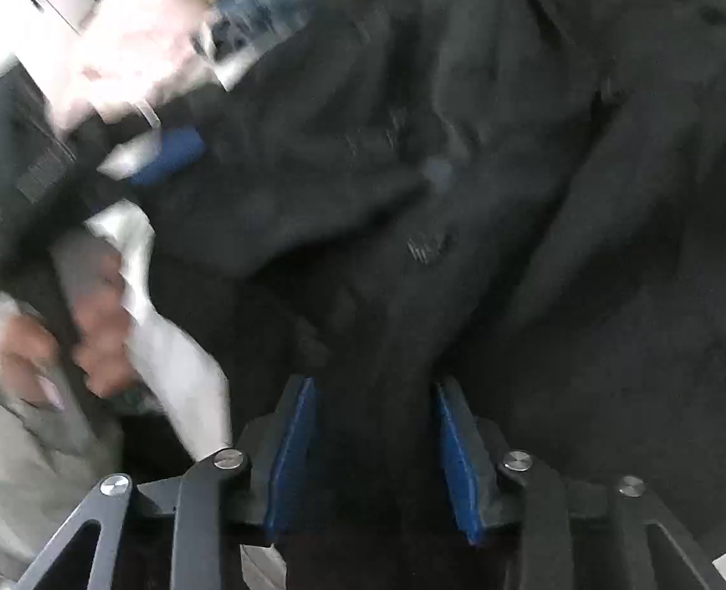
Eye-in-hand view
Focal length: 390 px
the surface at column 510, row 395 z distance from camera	12 cm
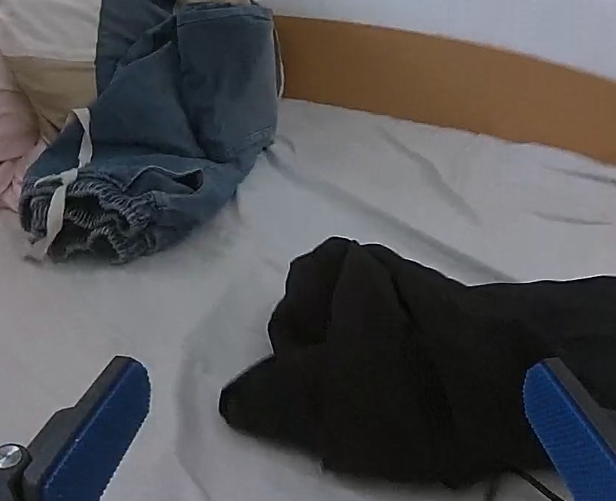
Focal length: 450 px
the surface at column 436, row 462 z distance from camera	23 cm
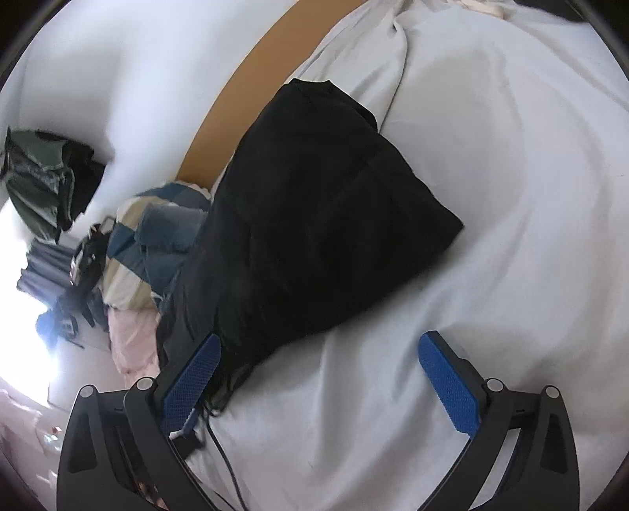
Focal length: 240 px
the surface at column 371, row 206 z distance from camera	12 cm
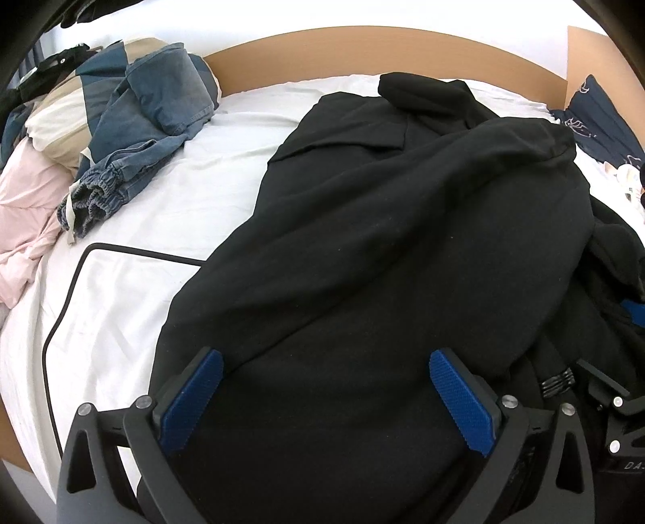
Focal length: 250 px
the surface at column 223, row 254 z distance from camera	12 cm
